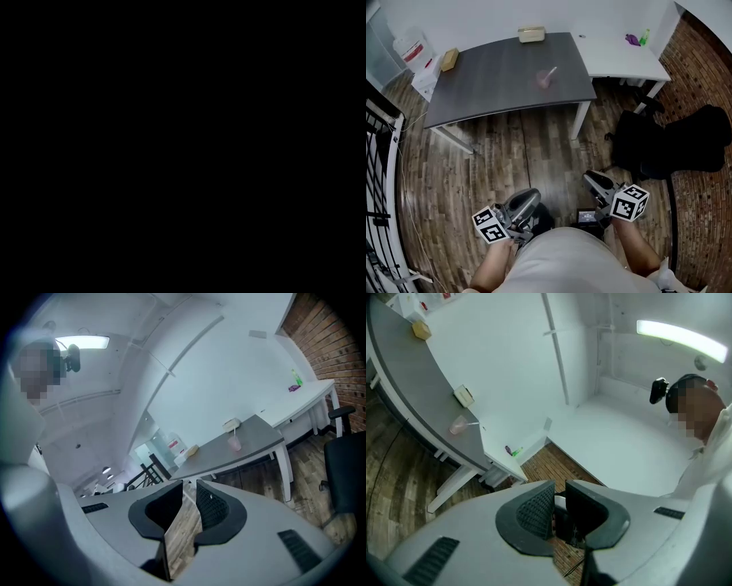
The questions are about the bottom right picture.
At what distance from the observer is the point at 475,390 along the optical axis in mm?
838

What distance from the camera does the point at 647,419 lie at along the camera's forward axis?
1253 mm

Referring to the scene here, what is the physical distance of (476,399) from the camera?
89.3 centimetres

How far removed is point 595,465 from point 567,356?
1491 millimetres

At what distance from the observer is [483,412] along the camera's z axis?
3.319 feet

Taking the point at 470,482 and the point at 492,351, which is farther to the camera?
the point at 470,482

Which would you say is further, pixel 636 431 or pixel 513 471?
pixel 636 431

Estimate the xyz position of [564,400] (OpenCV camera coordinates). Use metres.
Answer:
(0.266, -0.661, 1.636)

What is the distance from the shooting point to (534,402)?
4.360 feet

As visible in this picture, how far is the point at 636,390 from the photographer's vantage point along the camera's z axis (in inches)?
50.66

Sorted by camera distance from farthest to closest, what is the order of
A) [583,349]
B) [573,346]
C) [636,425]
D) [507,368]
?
[636,425], [583,349], [573,346], [507,368]

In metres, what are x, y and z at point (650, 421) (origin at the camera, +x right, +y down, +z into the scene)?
(1.682, -0.280, 1.217)

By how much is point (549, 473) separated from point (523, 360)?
145.5 cm

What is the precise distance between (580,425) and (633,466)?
0.967m

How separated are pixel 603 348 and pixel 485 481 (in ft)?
9.948

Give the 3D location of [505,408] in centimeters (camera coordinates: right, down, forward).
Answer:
(-52.0, -37.1, 114.8)

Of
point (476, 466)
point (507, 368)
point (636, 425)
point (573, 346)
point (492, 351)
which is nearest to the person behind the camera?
point (476, 466)

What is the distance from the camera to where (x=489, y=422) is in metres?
1.116

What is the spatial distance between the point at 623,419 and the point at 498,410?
1859 millimetres

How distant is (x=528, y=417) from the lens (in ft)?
4.628

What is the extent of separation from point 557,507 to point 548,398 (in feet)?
4.704

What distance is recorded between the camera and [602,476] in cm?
108.6
